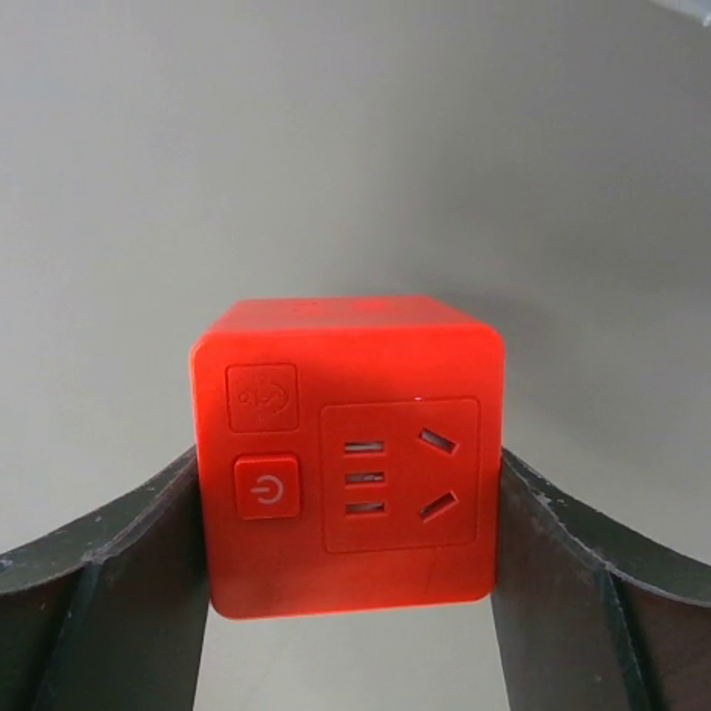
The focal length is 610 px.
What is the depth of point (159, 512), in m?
0.098
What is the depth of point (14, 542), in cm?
41.6
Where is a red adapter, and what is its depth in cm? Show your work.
Position in the image: (347, 412)
Edge pixels: (199, 462), (500, 442)
Size in the image = √((500 − 199)² + (462 − 442)²) = 302 px
Physical size ≈ 5.8 cm
Depth = focal length × physical size / size in the image = 610 × 5.8 / 302 = 11.7 cm
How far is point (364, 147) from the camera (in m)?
0.220
